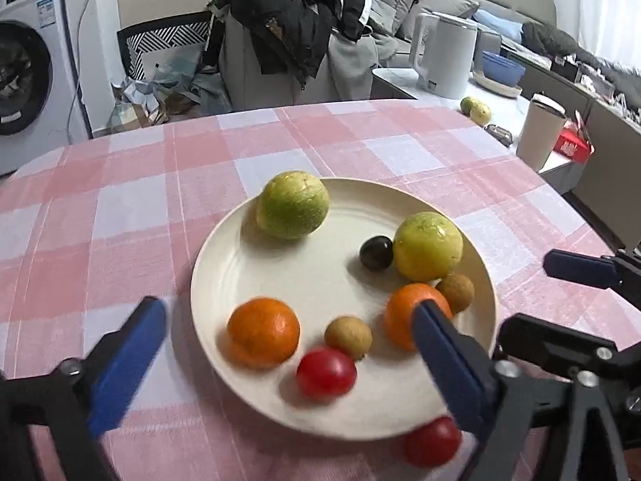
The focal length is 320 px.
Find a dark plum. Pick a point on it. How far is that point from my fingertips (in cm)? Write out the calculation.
Where the fingertips would meet: at (289, 296), depth ≈ 13.1 cm
Dark plum: at (377, 252), depth ≈ 24.3 cm
Ahead = object depth − fingertip depth = 24.3 − 13.1 = 11.2 cm
Right of the fingertips ≈ 6.8 cm
Down from the fingertips ≈ -0.4 cm
Distance = √(ahead² + right² + down²) = √(11.2² + 6.8² + (-0.4)²) = 13.1 cm
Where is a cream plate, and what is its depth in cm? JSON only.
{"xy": [324, 285], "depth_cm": 24.3}
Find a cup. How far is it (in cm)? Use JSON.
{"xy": [541, 132], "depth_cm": 53.7}
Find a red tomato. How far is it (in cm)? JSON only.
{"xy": [325, 373], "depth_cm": 16.6}
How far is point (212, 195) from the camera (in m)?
0.325
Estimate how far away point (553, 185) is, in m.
0.686
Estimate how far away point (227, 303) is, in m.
0.222
